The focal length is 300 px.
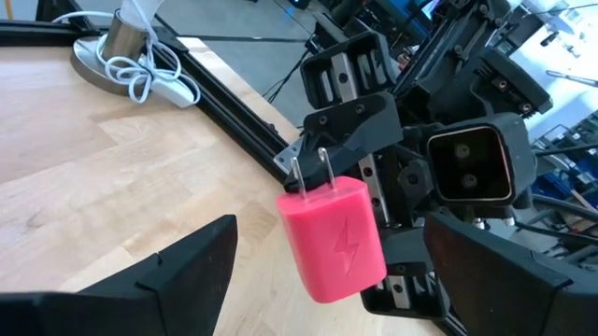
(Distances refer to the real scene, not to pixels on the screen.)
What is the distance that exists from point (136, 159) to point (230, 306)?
18.4 cm

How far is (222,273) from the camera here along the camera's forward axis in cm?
9.2

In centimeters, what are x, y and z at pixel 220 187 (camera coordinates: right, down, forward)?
(-10.0, 2.0, 37.3)

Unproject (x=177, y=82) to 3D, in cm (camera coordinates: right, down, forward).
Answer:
(-16.6, -11.9, 40.3)

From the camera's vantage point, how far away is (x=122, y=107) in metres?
0.362

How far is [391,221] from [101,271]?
224 mm

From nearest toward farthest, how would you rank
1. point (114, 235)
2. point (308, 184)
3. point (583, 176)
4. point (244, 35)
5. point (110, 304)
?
point (110, 304)
point (308, 184)
point (114, 235)
point (244, 35)
point (583, 176)

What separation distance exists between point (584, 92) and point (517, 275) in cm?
566.6

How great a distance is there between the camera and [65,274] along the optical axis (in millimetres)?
219

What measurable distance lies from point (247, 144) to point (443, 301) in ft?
1.105

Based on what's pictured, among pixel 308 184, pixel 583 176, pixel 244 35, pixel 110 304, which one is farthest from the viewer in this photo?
pixel 583 176

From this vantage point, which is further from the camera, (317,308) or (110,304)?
(317,308)

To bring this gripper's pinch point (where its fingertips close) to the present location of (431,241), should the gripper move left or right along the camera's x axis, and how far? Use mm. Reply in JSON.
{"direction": "right", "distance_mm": 34}

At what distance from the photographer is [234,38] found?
3.023m

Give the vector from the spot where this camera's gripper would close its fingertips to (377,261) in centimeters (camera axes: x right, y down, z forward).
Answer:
(1.9, 1.6, 0.8)

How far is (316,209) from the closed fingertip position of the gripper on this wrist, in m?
0.007

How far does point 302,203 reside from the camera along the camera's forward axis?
0.116 metres

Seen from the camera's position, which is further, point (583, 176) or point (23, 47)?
point (583, 176)

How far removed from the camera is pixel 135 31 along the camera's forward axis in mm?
354

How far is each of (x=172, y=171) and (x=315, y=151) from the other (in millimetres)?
248

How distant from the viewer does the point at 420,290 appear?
0.201 meters

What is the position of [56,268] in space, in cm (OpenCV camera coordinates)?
(-17.9, 7.1, 21.9)

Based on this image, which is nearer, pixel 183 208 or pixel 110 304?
pixel 110 304

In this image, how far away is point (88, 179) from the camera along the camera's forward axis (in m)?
0.278

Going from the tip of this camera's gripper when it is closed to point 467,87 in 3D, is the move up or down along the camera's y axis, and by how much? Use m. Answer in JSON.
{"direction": "up", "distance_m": 0.080}

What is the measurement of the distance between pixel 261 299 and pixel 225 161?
188 millimetres

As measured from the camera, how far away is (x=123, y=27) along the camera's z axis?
349 millimetres
